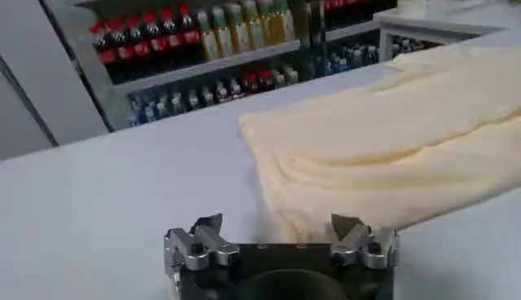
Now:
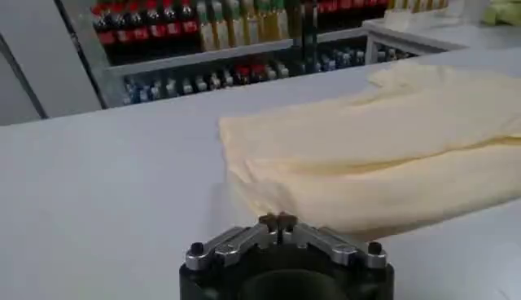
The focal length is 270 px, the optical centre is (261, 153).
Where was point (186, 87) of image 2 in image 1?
[192, 100]
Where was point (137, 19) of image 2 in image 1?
[137, 34]
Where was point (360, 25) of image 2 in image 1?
[370, 18]
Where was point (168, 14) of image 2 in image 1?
[168, 26]
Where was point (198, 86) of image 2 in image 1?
[205, 97]
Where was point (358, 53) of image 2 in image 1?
[370, 48]
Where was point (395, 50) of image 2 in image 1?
[409, 41]
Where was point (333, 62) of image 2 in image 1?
[344, 60]
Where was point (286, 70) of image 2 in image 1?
[296, 73]
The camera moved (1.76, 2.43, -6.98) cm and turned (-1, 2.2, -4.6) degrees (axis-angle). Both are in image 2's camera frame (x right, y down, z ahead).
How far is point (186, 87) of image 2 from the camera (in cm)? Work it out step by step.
Same point in image 1: (192, 100)
Lens distortion: small
Corrected for the turn = (192, 100) rotated by (1, -2.2, 4.6) degrees = (185, 89)
Shift in y = 89 - 87 = 2 px, too small to triangulate
Estimated depth ≈ 133.1 cm
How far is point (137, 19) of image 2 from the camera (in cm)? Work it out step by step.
Same point in image 1: (137, 34)
Lens distortion: small
Corrected for the turn = (137, 34) rotated by (1, -2.2, 4.6) degrees = (134, 16)
Shift in x = 134 - 137 = -3 px, too small to triangulate
Estimated depth ≈ 114.9 cm
